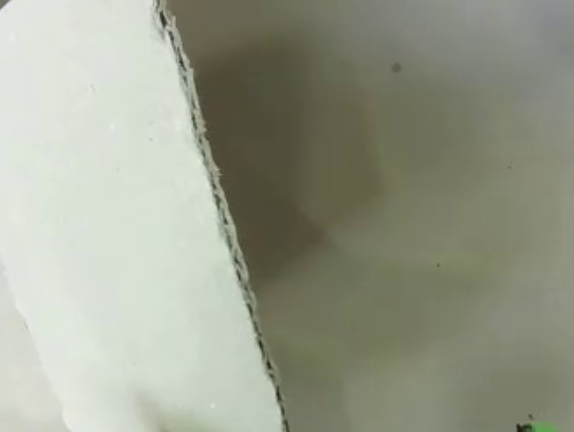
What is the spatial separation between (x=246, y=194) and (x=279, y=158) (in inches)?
0.87

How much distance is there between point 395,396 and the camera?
0.926 ft

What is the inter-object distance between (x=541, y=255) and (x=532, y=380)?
57 millimetres

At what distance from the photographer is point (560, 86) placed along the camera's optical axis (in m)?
0.23

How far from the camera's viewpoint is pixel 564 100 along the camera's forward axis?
0.750 feet

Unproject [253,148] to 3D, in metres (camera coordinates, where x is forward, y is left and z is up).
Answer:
(0.272, 0.014, 0.029)

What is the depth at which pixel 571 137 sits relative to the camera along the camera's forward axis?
0.758ft

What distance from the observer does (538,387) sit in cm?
25.9

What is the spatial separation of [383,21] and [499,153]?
0.07m

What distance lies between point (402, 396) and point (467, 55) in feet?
0.50

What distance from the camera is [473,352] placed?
26.4 centimetres

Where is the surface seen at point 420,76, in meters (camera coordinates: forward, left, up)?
(0.243, -0.051, 0.055)

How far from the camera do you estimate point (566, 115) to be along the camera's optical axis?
0.23 metres

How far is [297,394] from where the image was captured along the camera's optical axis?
11.69 inches

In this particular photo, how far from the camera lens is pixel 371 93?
0.25m

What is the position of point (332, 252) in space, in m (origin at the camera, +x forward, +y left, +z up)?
(0.273, -0.019, -0.015)
